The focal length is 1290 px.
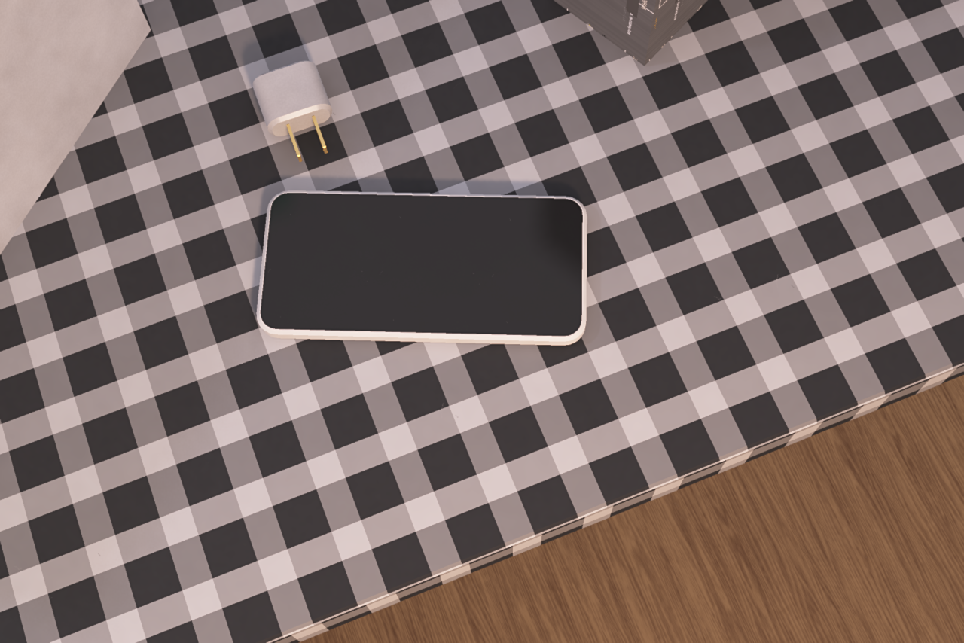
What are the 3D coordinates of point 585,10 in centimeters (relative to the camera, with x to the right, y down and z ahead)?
(5.1, -15.3, 63.1)

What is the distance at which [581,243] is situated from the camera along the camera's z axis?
0.591 m

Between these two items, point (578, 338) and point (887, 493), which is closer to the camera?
point (578, 338)

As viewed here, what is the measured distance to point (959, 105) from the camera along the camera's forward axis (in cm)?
62.1

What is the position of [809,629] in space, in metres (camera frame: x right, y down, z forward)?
(0.331, 0.311, 1.301)

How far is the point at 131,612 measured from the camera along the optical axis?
54.5cm

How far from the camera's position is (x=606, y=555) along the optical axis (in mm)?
1332

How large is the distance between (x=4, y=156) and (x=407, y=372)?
204 mm

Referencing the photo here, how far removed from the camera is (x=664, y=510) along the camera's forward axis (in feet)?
4.419

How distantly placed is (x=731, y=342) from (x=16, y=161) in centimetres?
33.4

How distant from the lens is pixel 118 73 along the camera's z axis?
63.5 centimetres

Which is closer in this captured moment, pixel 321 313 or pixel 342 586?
pixel 342 586

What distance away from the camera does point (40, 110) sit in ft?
1.920

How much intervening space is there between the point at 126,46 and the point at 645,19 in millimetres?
253

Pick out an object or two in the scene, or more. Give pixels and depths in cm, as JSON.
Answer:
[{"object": "plug", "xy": [293, 100], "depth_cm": 61.1}]

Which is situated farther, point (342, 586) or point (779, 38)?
point (779, 38)

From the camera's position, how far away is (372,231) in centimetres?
59.6

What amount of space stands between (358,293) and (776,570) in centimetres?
86.3
